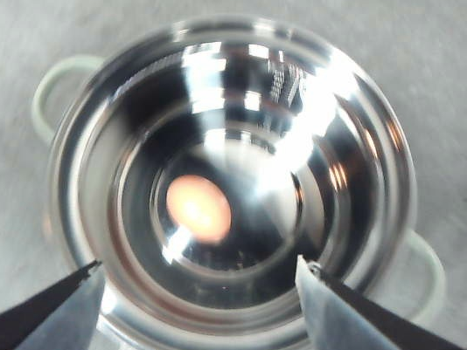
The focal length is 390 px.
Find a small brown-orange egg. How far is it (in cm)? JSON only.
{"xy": [198, 206], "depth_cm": 34.6}
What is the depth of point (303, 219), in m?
0.336
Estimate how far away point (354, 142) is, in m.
0.271
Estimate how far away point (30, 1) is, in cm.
43.1
